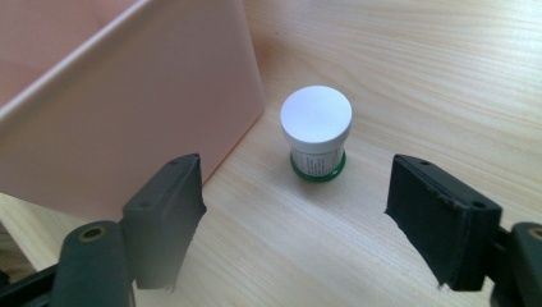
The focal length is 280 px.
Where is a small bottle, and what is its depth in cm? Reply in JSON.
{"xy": [317, 109], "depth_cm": 15.8}
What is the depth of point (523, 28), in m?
0.224
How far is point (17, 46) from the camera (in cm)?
23.7
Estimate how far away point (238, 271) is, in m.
0.173
